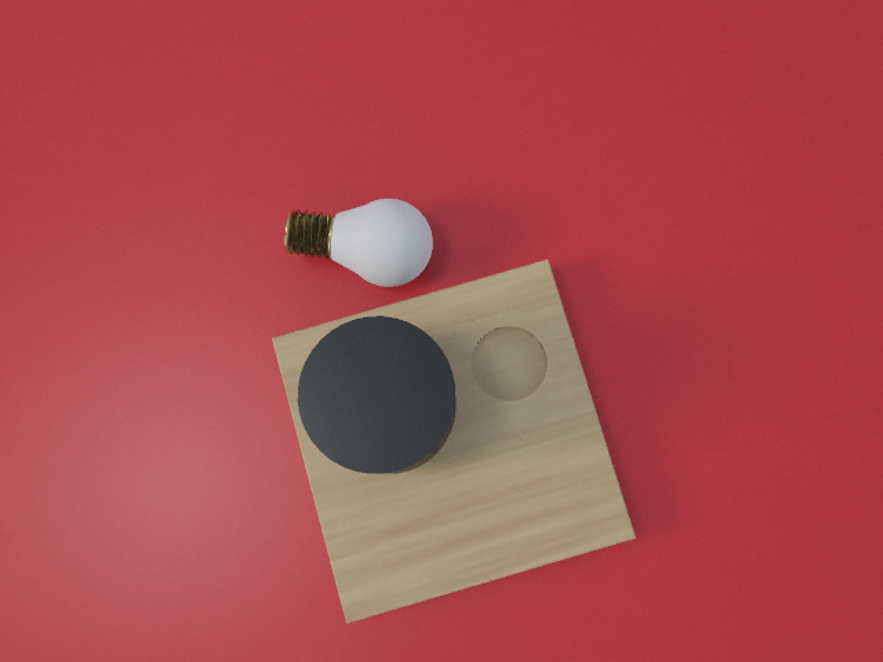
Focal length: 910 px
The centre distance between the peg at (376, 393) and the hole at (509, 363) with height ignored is 0.045 m.
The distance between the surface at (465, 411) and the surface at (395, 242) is 0.064 m.
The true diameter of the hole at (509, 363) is 0.027 m.
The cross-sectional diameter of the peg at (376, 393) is 0.047 m.
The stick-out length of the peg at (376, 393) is 0.050 m.
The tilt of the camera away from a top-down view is 9 degrees.
